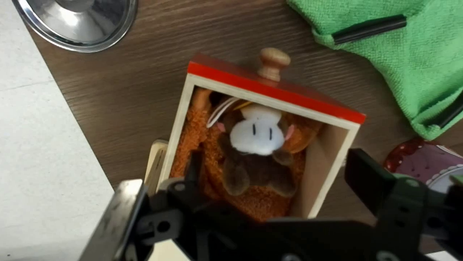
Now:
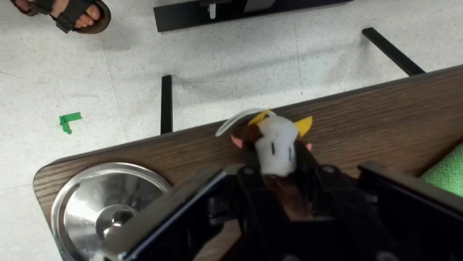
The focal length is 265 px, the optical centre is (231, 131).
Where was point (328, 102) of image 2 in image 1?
out of view
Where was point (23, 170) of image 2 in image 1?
[18, 71]
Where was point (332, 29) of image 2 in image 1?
out of view
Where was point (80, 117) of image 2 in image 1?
hidden
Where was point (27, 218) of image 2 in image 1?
[32, 119]
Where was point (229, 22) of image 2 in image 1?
out of view
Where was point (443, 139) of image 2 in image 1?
out of view
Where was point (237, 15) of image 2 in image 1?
out of view
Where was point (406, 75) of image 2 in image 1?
out of view
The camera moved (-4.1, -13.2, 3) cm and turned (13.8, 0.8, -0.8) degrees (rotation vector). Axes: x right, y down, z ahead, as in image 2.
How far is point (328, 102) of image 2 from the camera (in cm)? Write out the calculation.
Same point in image 1: out of view, so can't triangulate
Depth ≈ 19.4 cm
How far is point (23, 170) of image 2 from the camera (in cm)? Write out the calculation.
Same point in image 1: (18, 71)
Lens distortion: small
Without the rotation = (18, 71) rotated by (-13.8, -0.8, 0.8) degrees = (18, 133)
Disparity in y = 133 − 170 = -37 px
Pixels from centre = 133 − 131 = 2 px
Depth = (focal length × move down − pixels from centre × move ahead) ÷ disparity = (265 × (-13.2) − 2 × 3) ÷ (-37) = (-3498 − 6) ÷ (-37) = -3504 ÷ (-37) = 94.7 cm
